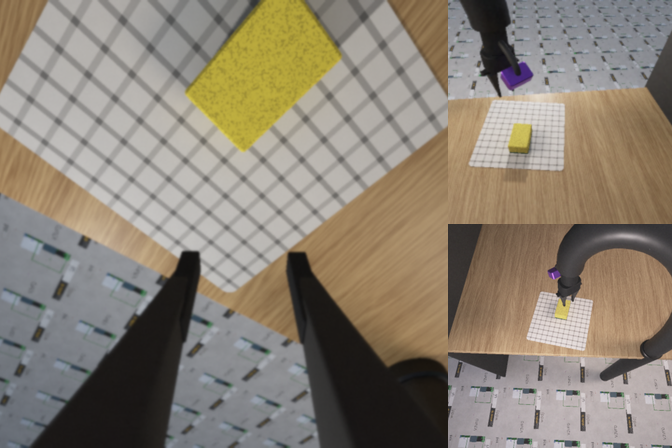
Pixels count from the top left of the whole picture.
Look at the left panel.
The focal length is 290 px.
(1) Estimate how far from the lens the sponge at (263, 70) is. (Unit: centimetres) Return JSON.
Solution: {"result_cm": 18.0}
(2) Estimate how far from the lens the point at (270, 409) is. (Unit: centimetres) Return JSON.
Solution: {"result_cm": 188.8}
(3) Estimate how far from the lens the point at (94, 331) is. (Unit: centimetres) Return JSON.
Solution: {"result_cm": 160.7}
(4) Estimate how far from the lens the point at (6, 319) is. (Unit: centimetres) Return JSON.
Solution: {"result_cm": 159.6}
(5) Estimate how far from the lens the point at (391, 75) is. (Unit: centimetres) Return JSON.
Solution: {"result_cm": 20.7}
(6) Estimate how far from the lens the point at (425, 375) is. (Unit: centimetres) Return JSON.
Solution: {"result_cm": 33.9}
